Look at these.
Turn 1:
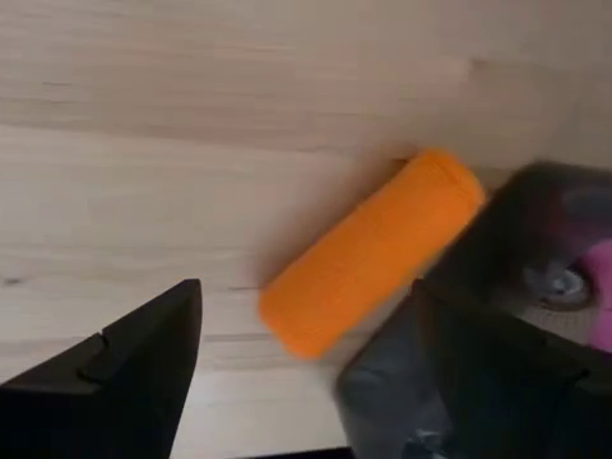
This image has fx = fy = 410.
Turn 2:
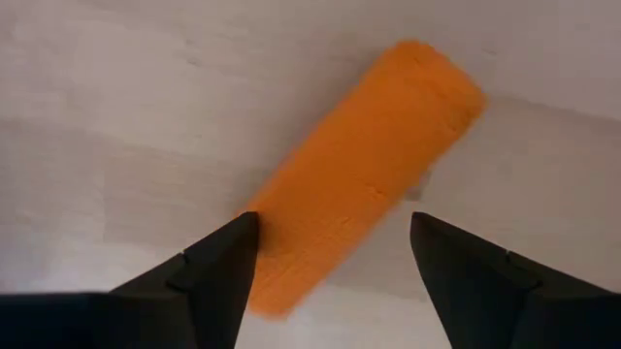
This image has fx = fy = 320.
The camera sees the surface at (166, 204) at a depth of 133 millimeters.
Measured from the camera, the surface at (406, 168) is 98 millimeters away.
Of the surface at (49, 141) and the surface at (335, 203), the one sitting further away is the surface at (49, 141).
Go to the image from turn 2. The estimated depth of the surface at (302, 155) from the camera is 101 millimeters.
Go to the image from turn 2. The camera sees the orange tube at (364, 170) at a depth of 99 millimeters.
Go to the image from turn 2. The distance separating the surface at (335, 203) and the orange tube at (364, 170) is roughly 14 millimeters.
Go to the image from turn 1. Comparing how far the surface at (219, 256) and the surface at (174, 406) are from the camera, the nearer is the surface at (174, 406).
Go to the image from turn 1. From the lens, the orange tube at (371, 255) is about 177 millimeters away.
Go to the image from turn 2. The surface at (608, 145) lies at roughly 120 millimeters from the camera.
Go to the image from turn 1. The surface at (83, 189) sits 158 millimeters from the camera.
